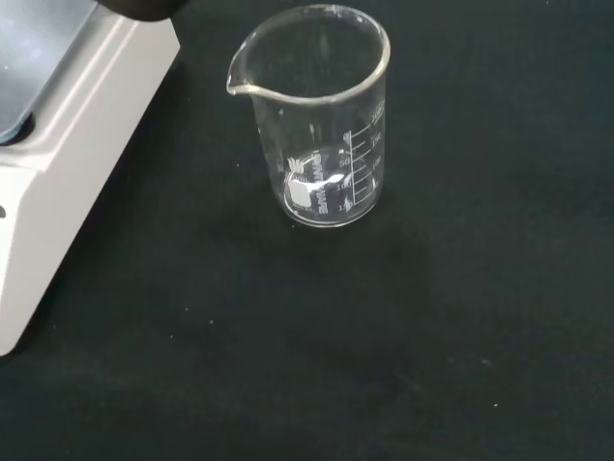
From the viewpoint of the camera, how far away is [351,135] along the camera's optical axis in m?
0.28

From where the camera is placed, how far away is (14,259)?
0.948 feet

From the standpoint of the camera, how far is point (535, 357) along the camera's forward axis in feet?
0.90

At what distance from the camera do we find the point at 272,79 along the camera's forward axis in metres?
0.29

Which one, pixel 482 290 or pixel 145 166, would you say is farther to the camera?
pixel 145 166

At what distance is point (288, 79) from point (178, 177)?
0.10 m

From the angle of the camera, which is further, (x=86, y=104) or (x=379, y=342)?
(x=86, y=104)

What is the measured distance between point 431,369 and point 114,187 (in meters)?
0.21

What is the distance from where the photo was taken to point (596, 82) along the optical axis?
367mm

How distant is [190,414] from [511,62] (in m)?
0.29

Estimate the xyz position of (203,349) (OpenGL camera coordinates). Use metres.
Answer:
(-0.051, -0.058, -0.290)

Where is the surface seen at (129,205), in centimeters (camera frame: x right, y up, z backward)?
(-10.3, 1.5, -34.5)

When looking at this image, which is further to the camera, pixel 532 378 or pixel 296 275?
pixel 296 275

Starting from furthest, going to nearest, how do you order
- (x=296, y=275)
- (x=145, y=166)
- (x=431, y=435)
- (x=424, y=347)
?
(x=145, y=166) → (x=296, y=275) → (x=424, y=347) → (x=431, y=435)

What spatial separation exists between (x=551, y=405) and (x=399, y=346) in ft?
0.23

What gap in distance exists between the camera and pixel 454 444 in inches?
10.06

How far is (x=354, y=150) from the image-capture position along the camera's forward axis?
283mm

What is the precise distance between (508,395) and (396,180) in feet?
0.43

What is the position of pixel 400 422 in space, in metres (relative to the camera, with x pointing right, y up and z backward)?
(0.041, -0.085, -0.262)

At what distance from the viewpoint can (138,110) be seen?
0.37 metres

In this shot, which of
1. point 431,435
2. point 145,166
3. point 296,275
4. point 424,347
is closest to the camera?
point 431,435

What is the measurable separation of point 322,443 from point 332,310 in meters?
0.06

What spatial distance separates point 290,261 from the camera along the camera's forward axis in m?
0.31
